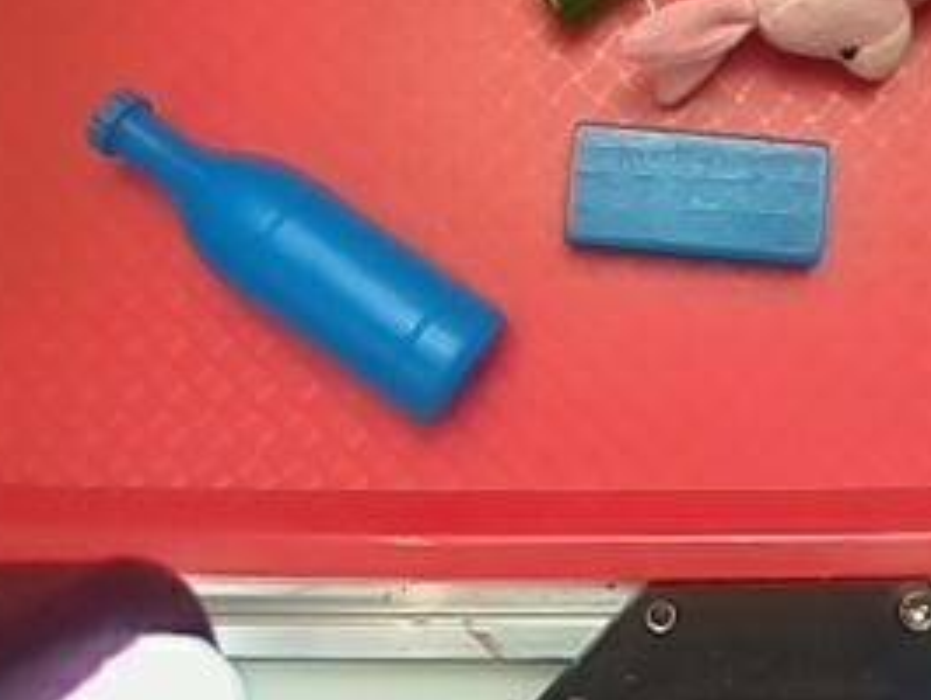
[request] A horizontal scan of the image sees the small blue block near (701, 190) before the blue bottle near (313, 271). At which edge, left or right, does the scan finish?
[reply] Left.
[request] Were the blue bottle near (313, 271) swapped with the small blue block near (701, 190), would the blue bottle near (313, 271) move toward the left side of the frame?
[reply] No.
